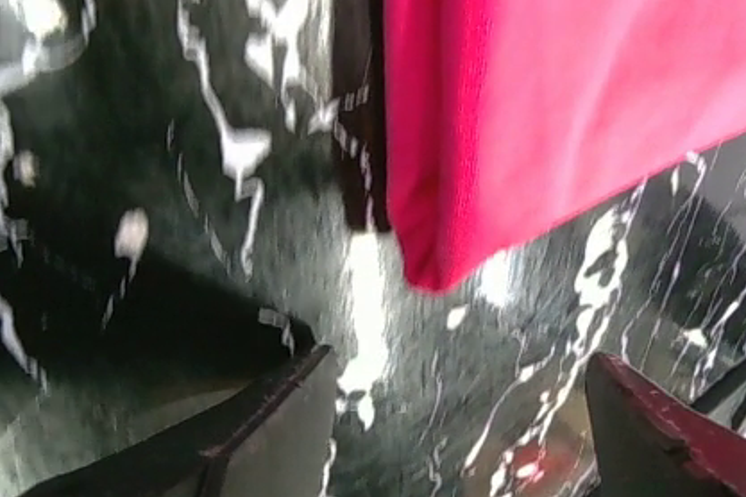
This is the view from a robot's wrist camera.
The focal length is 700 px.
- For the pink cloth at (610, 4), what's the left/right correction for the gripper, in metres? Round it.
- 0.03 metres to the right
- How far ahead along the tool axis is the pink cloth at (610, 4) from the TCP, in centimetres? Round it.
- 4 centimetres
